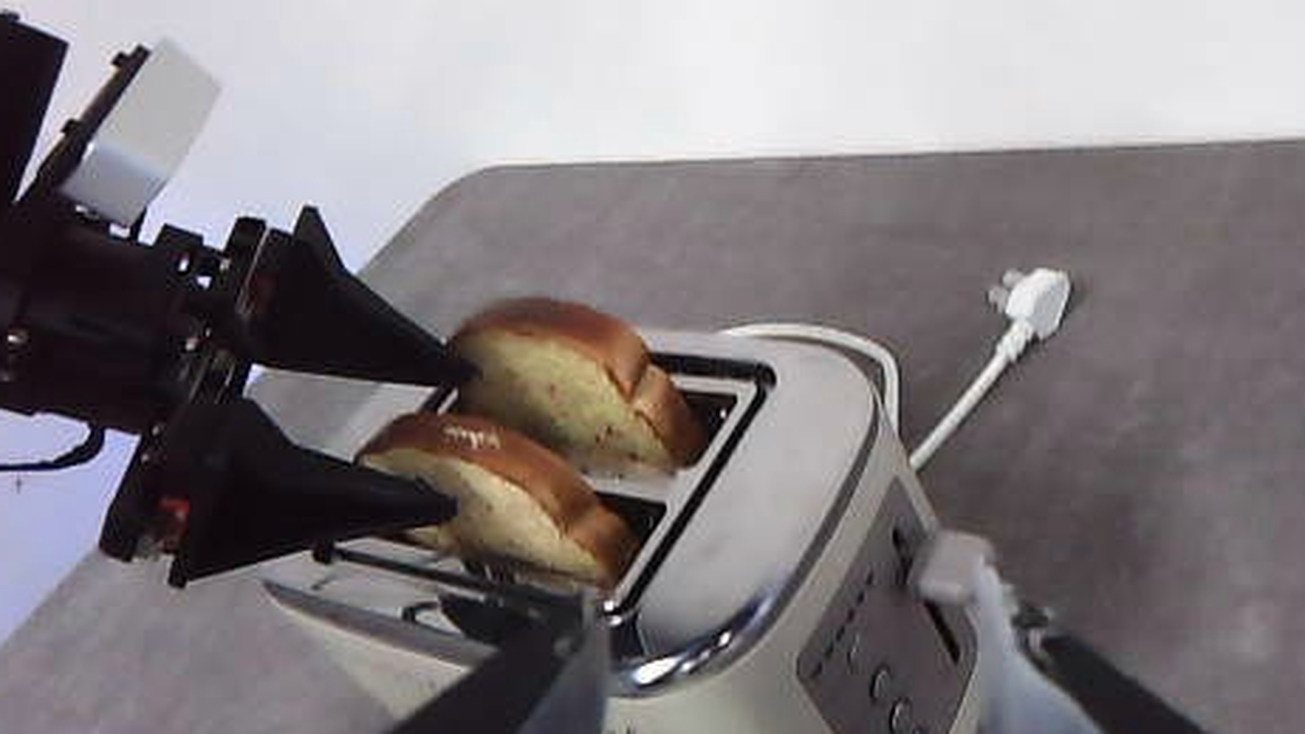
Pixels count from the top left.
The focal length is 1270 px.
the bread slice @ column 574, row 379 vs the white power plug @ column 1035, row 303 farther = The white power plug
